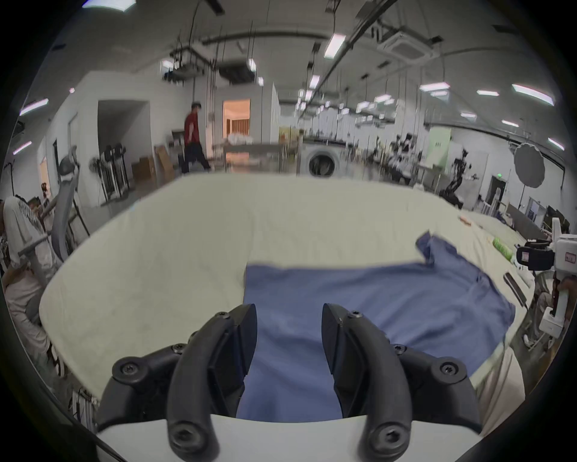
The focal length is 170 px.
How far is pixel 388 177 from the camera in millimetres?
4752

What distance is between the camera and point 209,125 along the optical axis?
525.3 centimetres

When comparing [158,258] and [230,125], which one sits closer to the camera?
[158,258]

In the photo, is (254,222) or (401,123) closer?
(254,222)

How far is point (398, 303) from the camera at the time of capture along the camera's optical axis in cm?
25.5

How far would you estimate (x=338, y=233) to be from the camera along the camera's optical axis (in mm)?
457

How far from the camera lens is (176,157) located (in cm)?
467.7

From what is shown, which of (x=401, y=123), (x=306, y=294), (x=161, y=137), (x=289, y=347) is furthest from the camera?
(x=401, y=123)

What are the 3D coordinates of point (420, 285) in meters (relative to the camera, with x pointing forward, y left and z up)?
(0.289, -0.288, -0.118)

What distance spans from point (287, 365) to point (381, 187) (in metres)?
1.105

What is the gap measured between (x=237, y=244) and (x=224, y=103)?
24.476 feet

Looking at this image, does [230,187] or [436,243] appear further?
[230,187]

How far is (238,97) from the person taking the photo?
5.136 m

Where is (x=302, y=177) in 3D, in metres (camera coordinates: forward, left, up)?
(1.004, -0.083, 0.332)

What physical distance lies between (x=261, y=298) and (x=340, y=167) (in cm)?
220.7

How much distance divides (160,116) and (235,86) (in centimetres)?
319.2

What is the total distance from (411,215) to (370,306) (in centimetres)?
57.2

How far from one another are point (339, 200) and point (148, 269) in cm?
69.2

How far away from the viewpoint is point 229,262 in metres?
0.333

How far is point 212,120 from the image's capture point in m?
5.344

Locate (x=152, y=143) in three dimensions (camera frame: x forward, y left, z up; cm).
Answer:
(348.6, 398.5, 258.1)

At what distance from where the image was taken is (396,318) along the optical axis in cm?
23.0

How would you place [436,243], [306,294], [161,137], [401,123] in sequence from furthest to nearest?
1. [401,123]
2. [161,137]
3. [436,243]
4. [306,294]
